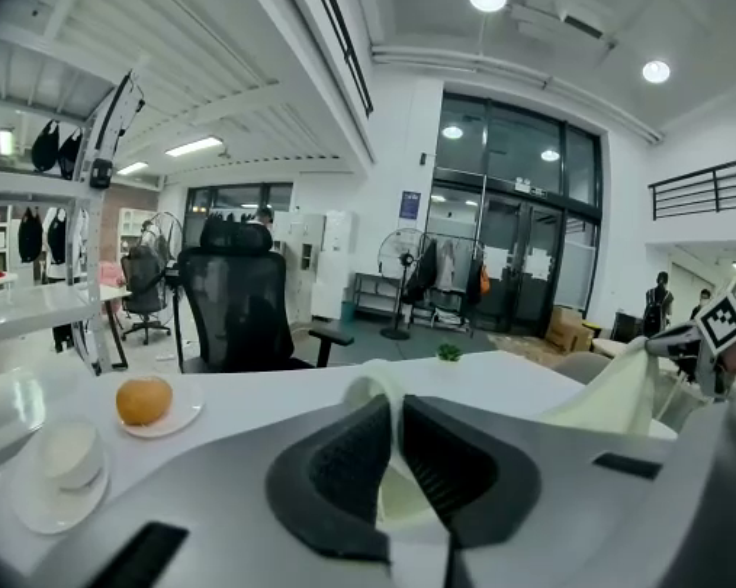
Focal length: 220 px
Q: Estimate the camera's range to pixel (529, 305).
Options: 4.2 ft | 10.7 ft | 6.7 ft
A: 10.7 ft
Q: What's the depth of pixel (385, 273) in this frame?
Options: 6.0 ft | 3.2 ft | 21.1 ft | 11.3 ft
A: 11.3 ft
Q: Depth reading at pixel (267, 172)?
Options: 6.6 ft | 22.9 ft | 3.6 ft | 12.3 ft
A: 12.3 ft
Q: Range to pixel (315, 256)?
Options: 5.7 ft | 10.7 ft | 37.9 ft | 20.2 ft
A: 10.7 ft
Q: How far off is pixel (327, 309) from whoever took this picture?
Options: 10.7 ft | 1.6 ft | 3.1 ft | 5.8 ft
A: 10.7 ft
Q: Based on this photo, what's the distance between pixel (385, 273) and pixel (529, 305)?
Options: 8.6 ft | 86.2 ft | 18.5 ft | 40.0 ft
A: 8.6 ft
